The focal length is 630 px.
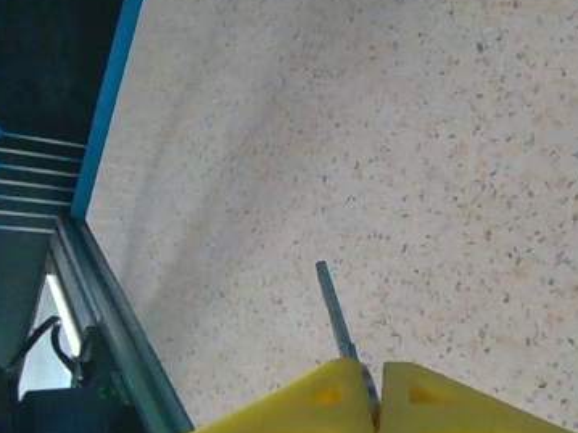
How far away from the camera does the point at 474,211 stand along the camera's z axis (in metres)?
0.244

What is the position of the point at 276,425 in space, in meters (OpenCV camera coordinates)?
(-0.001, 0.024, 0.076)

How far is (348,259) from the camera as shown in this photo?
309 mm

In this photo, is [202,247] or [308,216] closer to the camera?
[308,216]

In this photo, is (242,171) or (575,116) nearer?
(575,116)

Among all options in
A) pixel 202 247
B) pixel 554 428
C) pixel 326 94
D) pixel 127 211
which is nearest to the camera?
pixel 554 428

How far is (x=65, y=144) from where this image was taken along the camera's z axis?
755 millimetres

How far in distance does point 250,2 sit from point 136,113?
21.5 cm

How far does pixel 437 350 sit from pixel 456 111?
98mm

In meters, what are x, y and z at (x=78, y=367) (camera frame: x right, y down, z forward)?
(-0.182, 0.131, 0.589)

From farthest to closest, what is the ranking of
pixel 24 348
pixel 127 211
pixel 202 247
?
1. pixel 127 211
2. pixel 24 348
3. pixel 202 247

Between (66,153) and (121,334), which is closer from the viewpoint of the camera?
(121,334)

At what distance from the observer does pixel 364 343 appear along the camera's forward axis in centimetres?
29.3

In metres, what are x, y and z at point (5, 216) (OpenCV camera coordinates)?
(-0.318, -0.002, 0.760)

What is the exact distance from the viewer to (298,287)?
34.3cm

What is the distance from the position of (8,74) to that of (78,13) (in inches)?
3.82

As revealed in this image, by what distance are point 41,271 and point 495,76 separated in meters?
0.692

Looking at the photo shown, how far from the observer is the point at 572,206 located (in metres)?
0.207

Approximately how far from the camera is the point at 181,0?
0.540m

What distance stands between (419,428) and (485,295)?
6.85 inches

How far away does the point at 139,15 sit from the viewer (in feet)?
2.067

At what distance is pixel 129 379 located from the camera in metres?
0.517

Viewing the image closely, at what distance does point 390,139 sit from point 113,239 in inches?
15.24
